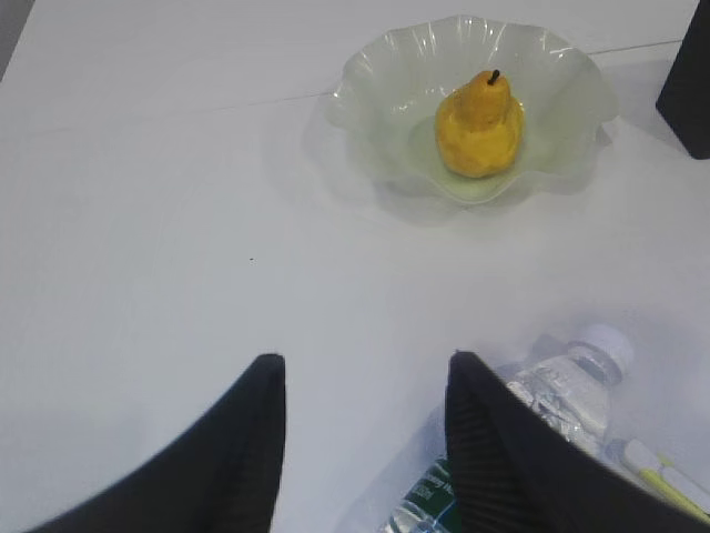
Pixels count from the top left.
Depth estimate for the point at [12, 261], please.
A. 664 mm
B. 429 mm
B
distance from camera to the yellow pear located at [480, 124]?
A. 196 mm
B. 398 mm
B
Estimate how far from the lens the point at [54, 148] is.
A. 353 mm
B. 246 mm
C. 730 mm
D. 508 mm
D
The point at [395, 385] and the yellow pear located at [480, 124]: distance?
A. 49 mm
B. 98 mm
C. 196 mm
C
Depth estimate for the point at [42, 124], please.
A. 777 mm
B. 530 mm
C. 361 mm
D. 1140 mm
B
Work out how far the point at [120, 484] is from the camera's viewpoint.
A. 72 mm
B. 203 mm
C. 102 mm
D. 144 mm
A
